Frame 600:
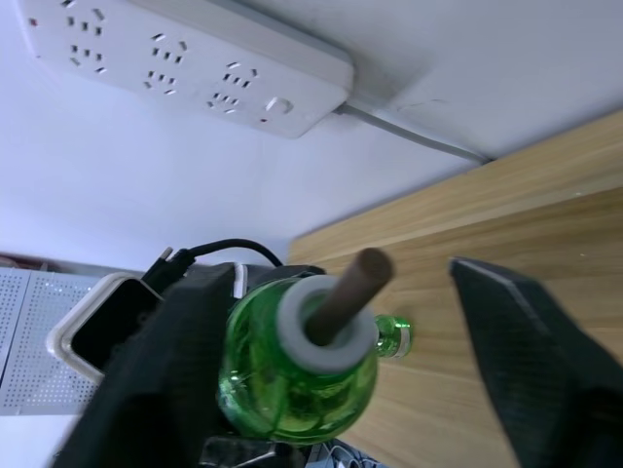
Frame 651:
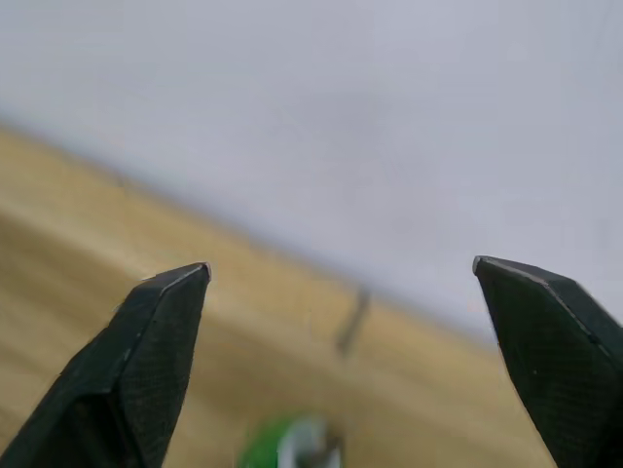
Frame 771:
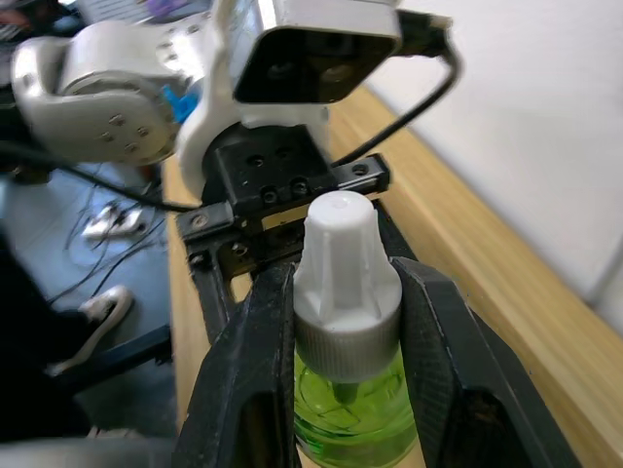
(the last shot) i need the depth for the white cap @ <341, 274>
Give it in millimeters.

It's about 79 mm away.

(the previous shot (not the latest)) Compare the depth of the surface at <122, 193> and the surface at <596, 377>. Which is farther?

The surface at <122, 193> sits farther back.

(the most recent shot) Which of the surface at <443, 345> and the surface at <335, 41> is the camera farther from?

The surface at <335, 41> lies farther out.

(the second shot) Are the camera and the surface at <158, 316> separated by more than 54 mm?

yes

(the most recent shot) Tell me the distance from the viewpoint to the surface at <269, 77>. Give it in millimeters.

Maybe 119 mm.

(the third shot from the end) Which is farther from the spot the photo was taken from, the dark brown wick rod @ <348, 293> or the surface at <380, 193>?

That's the surface at <380, 193>.

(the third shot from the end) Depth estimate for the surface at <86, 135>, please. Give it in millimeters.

Roughly 368 mm from the viewpoint.

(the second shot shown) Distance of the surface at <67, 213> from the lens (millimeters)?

I'd say 248 mm.

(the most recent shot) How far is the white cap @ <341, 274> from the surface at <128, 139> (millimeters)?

Around 158 mm.

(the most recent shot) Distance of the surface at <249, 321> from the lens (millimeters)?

Roughly 71 mm.

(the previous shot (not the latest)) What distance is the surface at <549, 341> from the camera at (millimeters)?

72 mm from the camera.

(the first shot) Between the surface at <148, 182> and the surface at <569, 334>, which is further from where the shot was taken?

The surface at <148, 182> is further.

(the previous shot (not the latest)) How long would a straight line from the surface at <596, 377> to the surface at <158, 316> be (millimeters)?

It comes to 76 mm.

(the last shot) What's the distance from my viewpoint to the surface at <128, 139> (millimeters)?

It's about 189 mm away.

